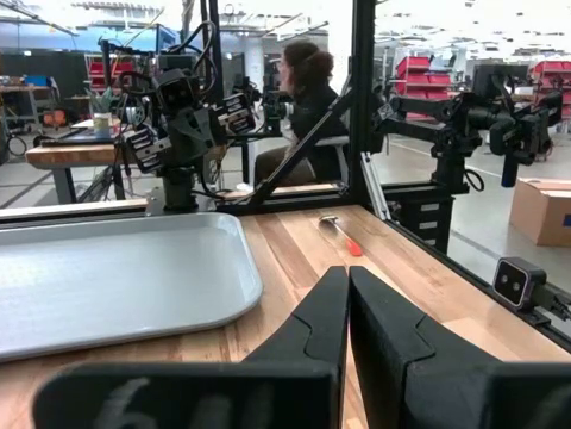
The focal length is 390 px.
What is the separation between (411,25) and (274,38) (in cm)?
180.4

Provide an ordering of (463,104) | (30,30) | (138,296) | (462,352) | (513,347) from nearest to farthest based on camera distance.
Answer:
(462,352), (513,347), (138,296), (463,104), (30,30)

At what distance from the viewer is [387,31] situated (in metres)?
4.98

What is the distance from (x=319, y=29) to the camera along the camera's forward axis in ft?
15.58

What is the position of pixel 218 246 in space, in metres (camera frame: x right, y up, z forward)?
(-0.105, -0.050, 0.623)

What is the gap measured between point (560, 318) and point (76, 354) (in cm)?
48.7

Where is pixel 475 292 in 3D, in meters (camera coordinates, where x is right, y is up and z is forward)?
(0.239, -0.098, 0.465)

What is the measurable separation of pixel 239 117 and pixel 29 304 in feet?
1.21

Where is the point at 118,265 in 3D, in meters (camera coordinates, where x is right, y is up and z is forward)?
(-0.237, -0.073, 0.569)

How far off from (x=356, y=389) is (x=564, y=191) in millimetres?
2913

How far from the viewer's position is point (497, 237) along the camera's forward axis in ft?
8.87

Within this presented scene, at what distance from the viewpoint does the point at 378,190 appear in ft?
2.51

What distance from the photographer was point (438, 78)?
5079 mm

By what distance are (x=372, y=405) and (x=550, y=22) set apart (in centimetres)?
586.5

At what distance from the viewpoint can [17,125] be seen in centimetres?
501.3

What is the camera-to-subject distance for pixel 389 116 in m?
0.84

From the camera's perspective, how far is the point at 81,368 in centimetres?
3.6

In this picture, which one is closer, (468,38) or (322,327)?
(322,327)

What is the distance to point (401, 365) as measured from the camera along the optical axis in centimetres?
6.0

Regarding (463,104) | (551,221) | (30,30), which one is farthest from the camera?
(30,30)

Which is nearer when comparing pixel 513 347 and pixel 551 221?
pixel 513 347

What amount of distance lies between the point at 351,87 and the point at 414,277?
40.6 centimetres

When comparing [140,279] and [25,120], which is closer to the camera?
[140,279]
